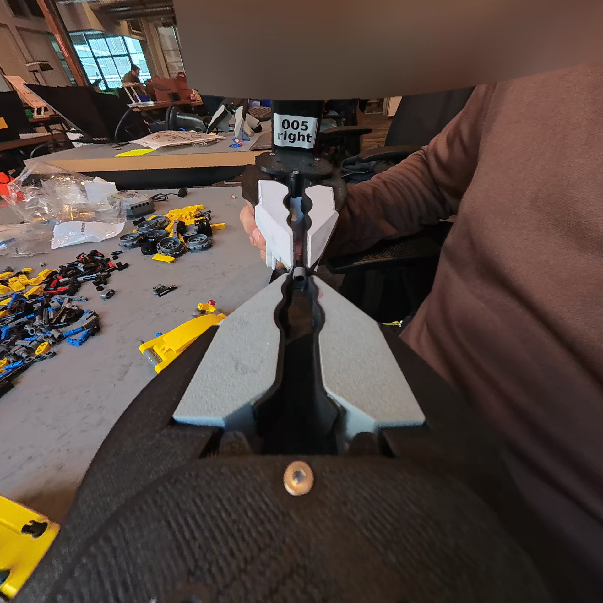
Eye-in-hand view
Determine whether the point at <56, 400> is located at a distance greater than 20 inches from the camera. Yes or no?
Answer: No
Estimate depth: the point at <117, 338>. Answer in a sentence.
Answer: It's about 10.5 inches away.
Say the depth of the point at <473, 363>. Answer in a sentence.
Answer: Its depth is about 7.5 inches.
Measure the point at <110, 296> to the point at <473, 363>, straight line. Tell me briefly.
Answer: Roughly 15.7 inches in a straight line.
Find the depth of the point at <181, 289>. Tell me briefly.
Answer: Estimated at 12.9 inches.
Range to the point at <251, 292>? Tell me briefly.
Answer: Maybe 12.4 inches.
How much distance separates the camera from the point at <110, 296>? Answer in a sentence.
Answer: I'd say 12.7 inches.
